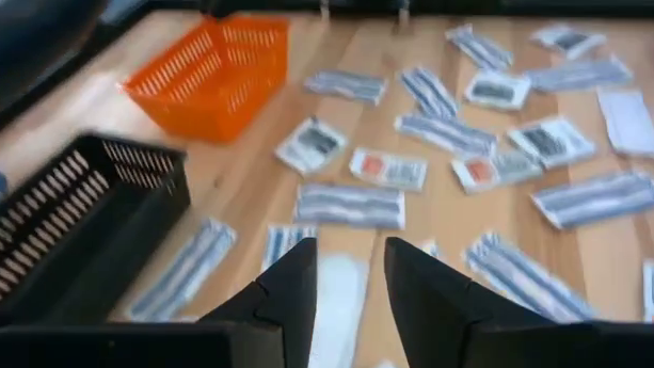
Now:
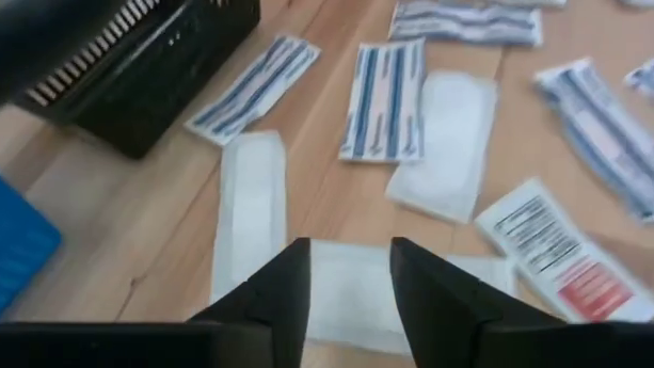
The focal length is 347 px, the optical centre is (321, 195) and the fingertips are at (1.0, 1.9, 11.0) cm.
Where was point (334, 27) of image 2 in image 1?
[249, 209]
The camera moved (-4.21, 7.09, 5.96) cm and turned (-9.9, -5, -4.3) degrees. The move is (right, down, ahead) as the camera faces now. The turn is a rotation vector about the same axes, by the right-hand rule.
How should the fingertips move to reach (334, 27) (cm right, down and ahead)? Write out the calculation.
Match in image 1: (249, 209)
Lens distortion: small
Corrected for the turn = (249, 209) rotated by (9.9, 5, 4.3) degrees = (281, 145)
Parallax in y = 145 - 27 = 118 px
Pixels from centre = 145 - 195 = -50 px
Depth = (focal length * move down - pixels from centre * move ahead) / parallax = (347 * 7.09 - (-50) * 5.96) / 118 = (2460.23 - (-298)) / 118 = 2758.23 / 118 = 23.4 cm
Right of the camera = (x - centre x) * depth / focal length = (334 - 321) * 23.4 / 347 = 0.9 cm
Down from the camera = (y - centre y) * depth / focal length = (27 - 195) * 23.4 / 347 = -11.3 cm
Offset = (right, down, depth) - fingertips = (0.9, -11.3, 23.4) - (1.0, 1.9, 11.0) = (-0.1, -13.2, 12.4) cm
Would closing now pinch that exact spot? no
